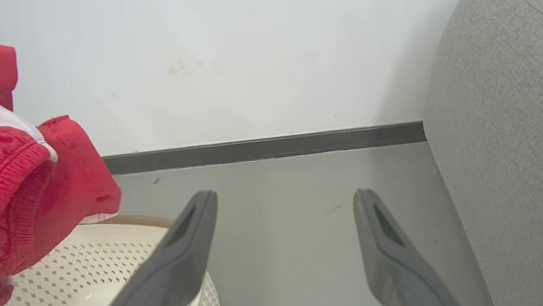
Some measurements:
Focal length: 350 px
### Is it more than 500 mm from the camera to the surface at x=132, y=181? True or false?
true

### Is it more than 800 mm from the camera to the surface at x=475, y=291? True or false?
false

### Is it more than 500 mm from the camera to the surface at x=541, y=187? True or false?
false

